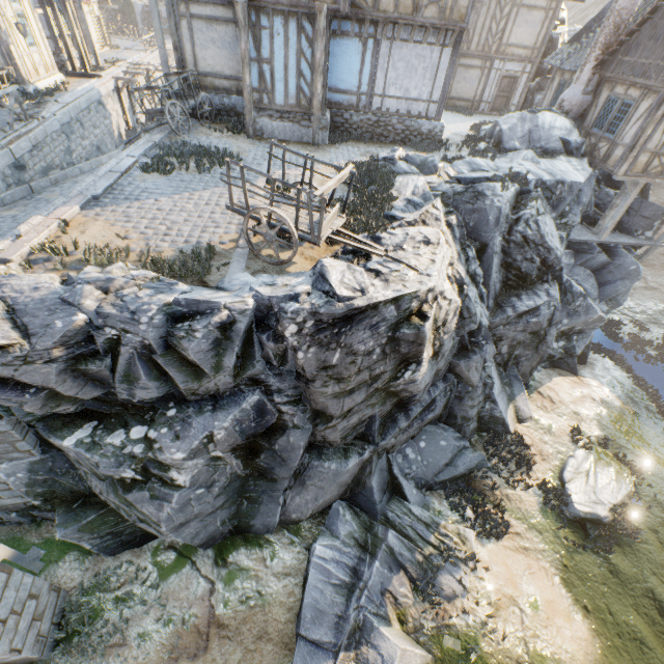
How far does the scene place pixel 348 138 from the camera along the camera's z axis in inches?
561

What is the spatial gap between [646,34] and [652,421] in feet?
55.5

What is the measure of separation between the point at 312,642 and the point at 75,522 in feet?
19.9

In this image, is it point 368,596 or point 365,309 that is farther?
point 368,596

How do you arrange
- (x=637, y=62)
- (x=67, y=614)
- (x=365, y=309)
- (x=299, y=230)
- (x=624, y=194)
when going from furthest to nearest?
(x=624, y=194), (x=637, y=62), (x=67, y=614), (x=299, y=230), (x=365, y=309)

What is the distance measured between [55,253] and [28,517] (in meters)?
6.87

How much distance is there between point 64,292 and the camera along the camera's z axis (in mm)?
5352

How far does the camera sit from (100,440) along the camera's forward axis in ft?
21.6

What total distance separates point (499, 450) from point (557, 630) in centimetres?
487

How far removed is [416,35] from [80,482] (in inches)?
705

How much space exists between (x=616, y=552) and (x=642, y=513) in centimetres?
218

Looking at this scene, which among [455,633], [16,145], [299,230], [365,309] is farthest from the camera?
[16,145]

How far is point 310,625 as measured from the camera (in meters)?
7.90

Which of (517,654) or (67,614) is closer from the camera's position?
(67,614)

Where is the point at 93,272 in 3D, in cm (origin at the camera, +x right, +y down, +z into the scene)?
(-396, -99, 552)

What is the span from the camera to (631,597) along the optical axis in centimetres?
1016

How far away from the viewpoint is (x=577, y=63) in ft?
56.2

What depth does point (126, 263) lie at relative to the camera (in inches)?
234

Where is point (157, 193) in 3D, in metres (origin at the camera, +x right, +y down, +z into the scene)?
(-4.68, -3.71, 8.88)

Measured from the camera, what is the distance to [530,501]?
453 inches

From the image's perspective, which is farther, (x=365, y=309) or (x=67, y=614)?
(x=67, y=614)

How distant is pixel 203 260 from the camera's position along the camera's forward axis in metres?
6.52

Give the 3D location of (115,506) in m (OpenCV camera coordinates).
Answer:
(-4.57, 3.70, 7.02)
